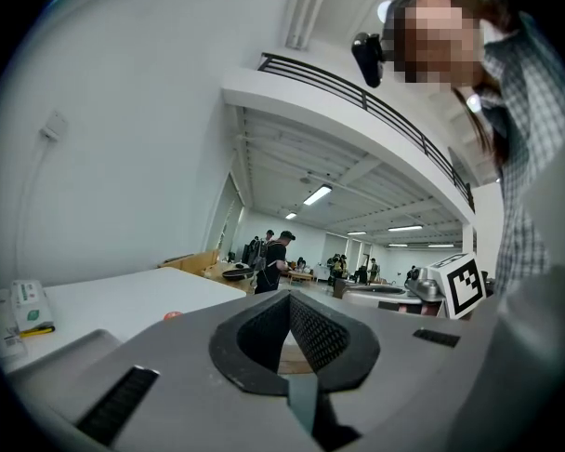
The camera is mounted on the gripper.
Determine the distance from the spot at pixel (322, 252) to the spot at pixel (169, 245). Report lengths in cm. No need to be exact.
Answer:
436 cm.
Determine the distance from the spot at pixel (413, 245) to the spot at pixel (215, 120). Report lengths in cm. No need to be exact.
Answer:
640 cm.
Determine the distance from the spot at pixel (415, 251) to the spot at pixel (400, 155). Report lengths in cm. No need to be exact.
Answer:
481 cm.
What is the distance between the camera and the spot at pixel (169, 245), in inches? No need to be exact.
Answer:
42 in.
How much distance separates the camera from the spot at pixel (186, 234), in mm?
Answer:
1357 mm.
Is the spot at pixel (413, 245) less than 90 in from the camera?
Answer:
No.
